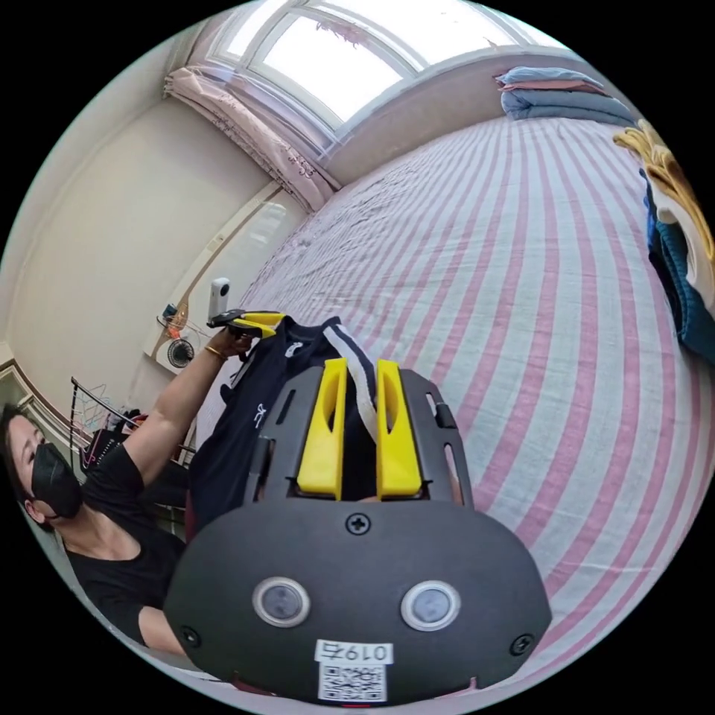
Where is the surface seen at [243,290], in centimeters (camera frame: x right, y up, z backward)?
(-94.4, 58.7, -150.5)

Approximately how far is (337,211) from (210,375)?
3.331 ft

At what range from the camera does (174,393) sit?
0.382 metres

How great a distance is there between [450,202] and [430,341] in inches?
11.43

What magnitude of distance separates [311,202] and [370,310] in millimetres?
1903

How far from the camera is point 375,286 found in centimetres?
30.1

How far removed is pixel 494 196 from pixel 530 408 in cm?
31.5

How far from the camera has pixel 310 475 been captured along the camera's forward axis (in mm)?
61

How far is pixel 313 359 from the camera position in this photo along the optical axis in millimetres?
287

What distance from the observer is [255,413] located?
0.356 m

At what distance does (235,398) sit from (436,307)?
51.1cm

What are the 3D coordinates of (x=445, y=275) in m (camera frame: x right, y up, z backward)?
(0.098, 0.098, -0.213)

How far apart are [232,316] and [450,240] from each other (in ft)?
1.512

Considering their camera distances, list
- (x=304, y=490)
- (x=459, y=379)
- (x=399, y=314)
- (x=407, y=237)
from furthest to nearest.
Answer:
(x=407, y=237)
(x=399, y=314)
(x=459, y=379)
(x=304, y=490)

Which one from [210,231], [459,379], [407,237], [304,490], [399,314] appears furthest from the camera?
[210,231]

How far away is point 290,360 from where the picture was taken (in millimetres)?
345

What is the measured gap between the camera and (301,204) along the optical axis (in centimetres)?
158.9

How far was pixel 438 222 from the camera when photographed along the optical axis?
274 mm

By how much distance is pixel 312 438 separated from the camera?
0.239ft

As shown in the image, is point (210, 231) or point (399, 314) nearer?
point (399, 314)

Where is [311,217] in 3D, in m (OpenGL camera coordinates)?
(-0.403, 1.231, -1.500)

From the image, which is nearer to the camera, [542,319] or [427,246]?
[542,319]
